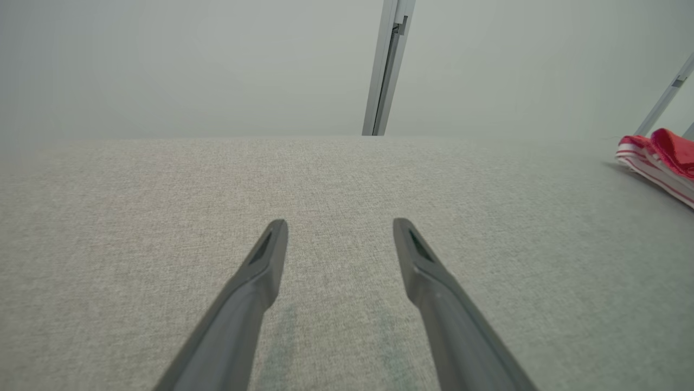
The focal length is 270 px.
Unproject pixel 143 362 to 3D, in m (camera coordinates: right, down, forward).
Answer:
(-0.085, 0.073, 0.109)

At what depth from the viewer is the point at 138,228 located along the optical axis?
0.171 m

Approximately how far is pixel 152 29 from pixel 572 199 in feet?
2.122

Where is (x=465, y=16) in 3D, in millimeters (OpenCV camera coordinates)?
(258, -370, 566)

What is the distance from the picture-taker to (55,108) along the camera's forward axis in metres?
0.463

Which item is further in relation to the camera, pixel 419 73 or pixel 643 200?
pixel 419 73

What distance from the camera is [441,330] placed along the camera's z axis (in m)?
0.064

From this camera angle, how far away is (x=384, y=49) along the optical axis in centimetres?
56.7

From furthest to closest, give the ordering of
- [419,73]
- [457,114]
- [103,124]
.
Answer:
[457,114], [419,73], [103,124]

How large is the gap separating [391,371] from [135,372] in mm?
107

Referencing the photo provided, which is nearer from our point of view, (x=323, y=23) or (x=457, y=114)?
(x=323, y=23)

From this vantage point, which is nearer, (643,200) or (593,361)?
(593,361)

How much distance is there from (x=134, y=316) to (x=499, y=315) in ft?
0.611

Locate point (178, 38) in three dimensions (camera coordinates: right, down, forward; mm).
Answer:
(-292, -263, 458)

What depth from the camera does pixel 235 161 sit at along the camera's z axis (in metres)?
0.260

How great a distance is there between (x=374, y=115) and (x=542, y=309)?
55.9cm

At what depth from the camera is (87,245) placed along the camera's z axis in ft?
0.510

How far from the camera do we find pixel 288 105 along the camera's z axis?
577 mm

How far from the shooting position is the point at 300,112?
592 millimetres

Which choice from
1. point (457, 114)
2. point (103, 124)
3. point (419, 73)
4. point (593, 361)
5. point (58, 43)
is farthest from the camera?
point (457, 114)

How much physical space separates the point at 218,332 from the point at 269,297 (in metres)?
0.022

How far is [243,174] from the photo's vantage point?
0.780ft

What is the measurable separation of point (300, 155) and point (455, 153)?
18.9 centimetres
